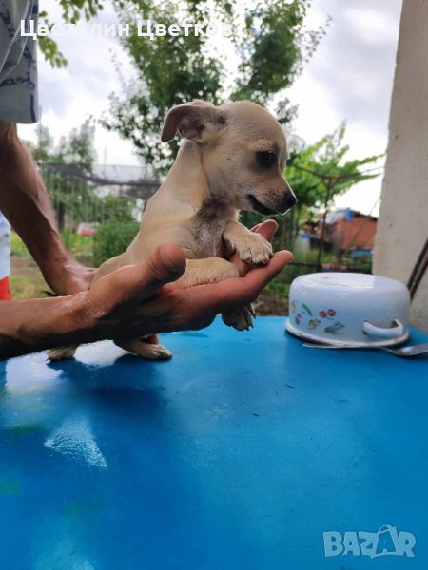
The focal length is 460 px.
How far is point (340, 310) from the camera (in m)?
0.547
